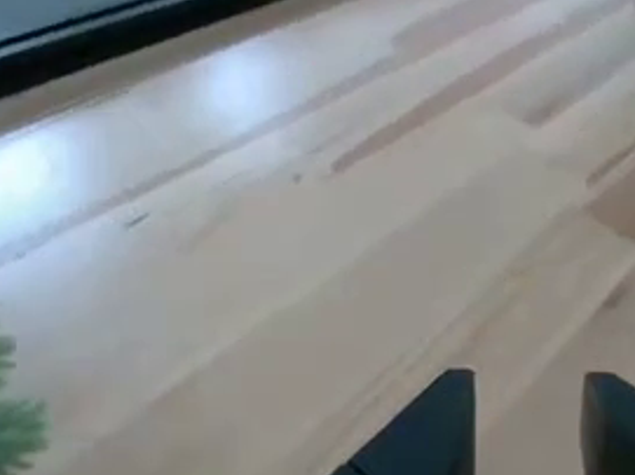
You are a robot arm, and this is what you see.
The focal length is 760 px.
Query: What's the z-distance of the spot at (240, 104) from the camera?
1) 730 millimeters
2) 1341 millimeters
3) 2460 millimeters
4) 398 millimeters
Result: 4
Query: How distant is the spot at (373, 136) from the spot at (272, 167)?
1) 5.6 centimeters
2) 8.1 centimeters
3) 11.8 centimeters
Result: 1
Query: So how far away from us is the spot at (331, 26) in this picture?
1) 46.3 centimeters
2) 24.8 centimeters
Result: 1
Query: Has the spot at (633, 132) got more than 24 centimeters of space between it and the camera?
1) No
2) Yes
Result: 2
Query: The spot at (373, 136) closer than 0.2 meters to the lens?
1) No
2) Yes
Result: 1
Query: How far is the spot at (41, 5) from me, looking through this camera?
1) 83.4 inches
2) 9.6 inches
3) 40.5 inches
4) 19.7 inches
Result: 1
